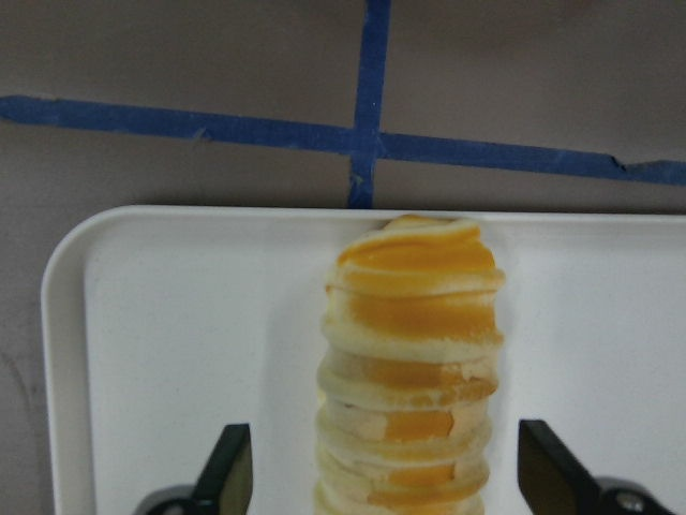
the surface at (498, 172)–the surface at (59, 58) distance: 16.8 cm
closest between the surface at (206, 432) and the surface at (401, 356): The surface at (401, 356)
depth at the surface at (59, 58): 17.4 cm
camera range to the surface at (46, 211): 18.0 cm
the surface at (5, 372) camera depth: 18.7 cm
